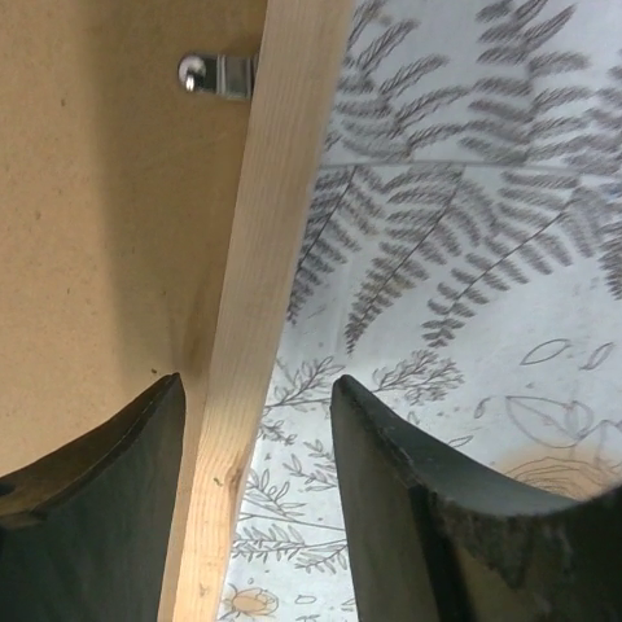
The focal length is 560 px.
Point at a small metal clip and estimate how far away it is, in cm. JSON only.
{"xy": [218, 74], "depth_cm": 11.8}
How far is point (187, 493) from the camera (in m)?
0.180
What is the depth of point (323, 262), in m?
0.143
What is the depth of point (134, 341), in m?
0.159
